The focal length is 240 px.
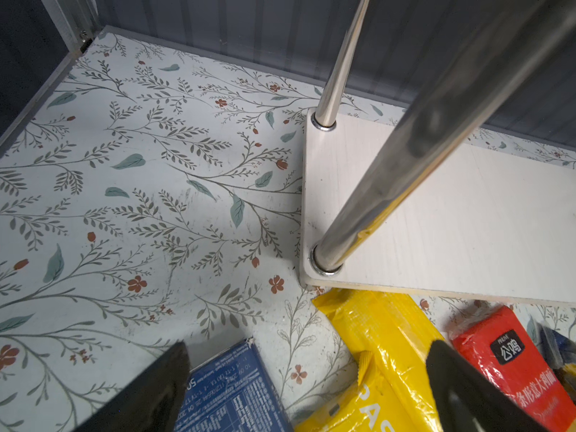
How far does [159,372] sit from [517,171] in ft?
1.442

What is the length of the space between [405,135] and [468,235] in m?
0.219

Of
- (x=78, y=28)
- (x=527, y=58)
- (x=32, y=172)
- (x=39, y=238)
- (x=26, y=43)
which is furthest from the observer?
(x=78, y=28)

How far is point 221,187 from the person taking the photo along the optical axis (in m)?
0.297

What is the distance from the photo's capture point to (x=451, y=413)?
7.7 centimetres

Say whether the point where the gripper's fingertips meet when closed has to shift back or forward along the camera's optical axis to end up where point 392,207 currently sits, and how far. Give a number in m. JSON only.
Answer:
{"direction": "forward", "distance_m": 0.021}

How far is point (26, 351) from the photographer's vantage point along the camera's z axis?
20.3cm

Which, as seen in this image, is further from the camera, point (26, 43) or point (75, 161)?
point (26, 43)

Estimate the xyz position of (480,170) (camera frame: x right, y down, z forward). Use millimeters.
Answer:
(253, -56, 297)

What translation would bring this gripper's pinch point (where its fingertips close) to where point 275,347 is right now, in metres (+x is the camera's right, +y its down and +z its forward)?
(-0.018, 0.064, 0.135)

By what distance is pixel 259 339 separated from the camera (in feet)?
0.755

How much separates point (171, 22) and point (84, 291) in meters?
0.402

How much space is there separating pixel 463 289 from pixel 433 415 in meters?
0.105

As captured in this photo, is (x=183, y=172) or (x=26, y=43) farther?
(x=26, y=43)

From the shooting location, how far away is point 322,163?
25.5cm

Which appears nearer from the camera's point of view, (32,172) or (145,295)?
(145,295)

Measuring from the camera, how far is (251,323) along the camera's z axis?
0.235 metres

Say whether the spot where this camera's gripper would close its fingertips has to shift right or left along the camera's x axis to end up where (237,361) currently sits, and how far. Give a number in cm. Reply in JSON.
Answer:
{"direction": "left", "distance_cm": 4.6}

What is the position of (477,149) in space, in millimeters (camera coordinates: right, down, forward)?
(264, -87, 316)

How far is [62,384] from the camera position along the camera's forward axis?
196 millimetres

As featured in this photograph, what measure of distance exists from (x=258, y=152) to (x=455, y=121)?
0.277m

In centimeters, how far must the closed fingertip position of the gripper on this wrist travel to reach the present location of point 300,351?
15.4

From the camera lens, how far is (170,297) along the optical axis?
0.235 metres

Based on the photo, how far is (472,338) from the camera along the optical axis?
23.9 cm

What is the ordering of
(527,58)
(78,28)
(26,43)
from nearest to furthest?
1. (527,58)
2. (26,43)
3. (78,28)

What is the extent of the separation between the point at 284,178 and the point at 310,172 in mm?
77

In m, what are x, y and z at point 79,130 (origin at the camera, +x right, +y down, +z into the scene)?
(-0.237, -0.091, 0.298)
